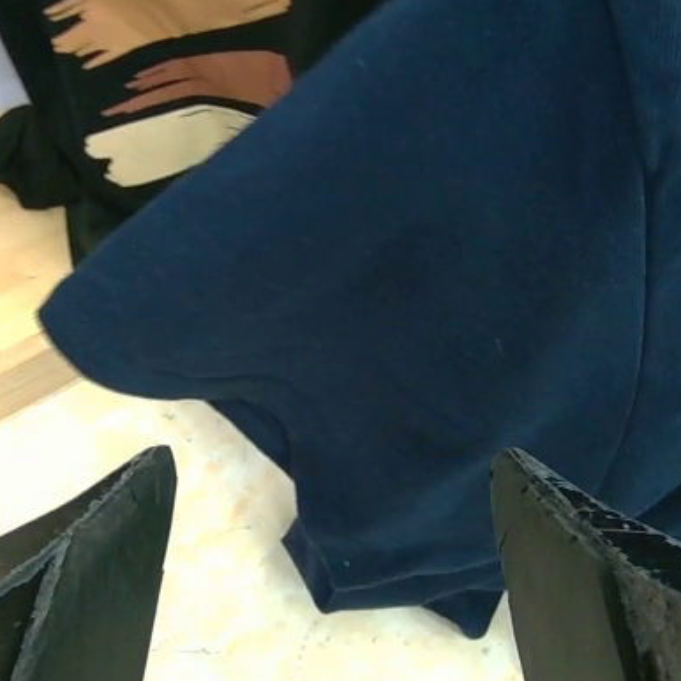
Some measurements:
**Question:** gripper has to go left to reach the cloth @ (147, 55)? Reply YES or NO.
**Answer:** YES

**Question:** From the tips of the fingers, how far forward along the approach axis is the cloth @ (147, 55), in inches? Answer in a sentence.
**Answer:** The forward distance from the fingertips along the gripper's pointing direction to the cloth @ (147, 55) is 14.7 in.

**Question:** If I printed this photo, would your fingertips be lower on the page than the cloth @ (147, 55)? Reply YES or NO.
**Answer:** YES.

